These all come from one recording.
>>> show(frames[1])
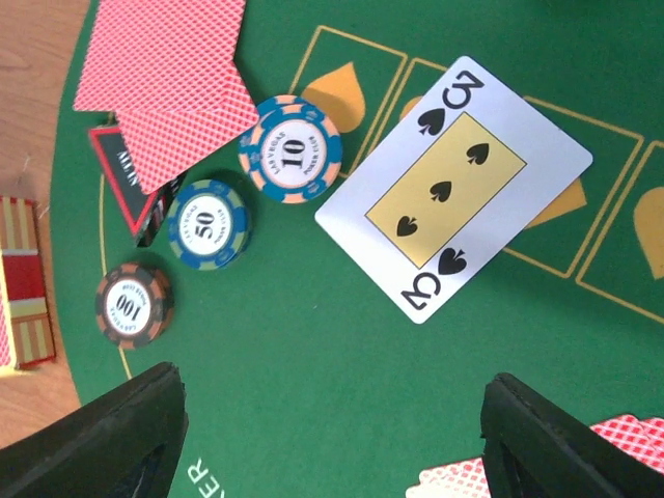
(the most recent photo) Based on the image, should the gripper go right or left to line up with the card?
right
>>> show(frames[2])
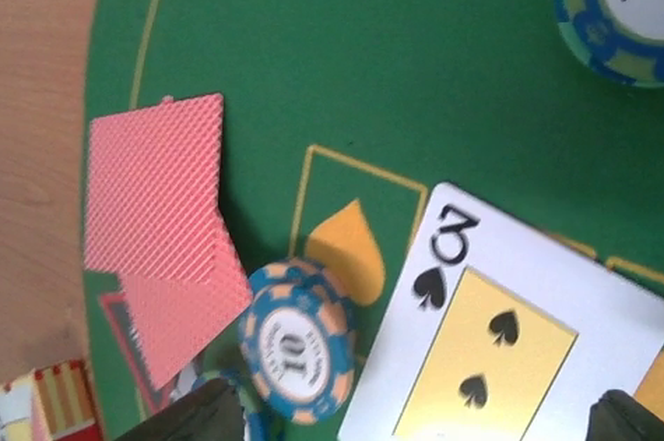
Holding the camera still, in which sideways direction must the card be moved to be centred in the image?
left
